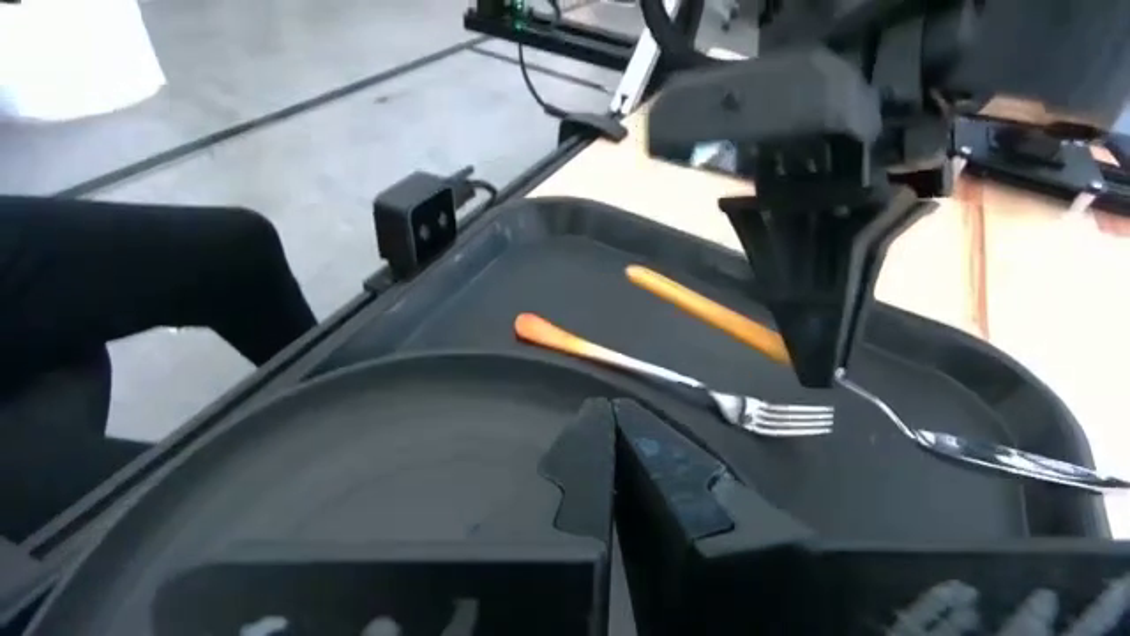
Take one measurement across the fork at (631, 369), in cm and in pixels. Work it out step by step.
True span ≈ 17.2 cm
Endpoints: (517, 333), (828, 431)
Span in pixels = √((828 − 517)² + (431 − 333)²) = 326 px
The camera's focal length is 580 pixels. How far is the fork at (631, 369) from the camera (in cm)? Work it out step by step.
Distance from the camera = focal length × true span ÷ span in pixels = 580 × 17.2 ÷ 326 = 30.6 cm
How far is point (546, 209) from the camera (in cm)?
40.2
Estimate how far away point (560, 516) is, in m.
0.063
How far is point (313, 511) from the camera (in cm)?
22.4
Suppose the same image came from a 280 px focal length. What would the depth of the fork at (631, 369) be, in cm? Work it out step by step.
Distance from the camera = focal length × true span ÷ span in pixels = 280 × 17.2 ÷ 326 = 14.8 cm
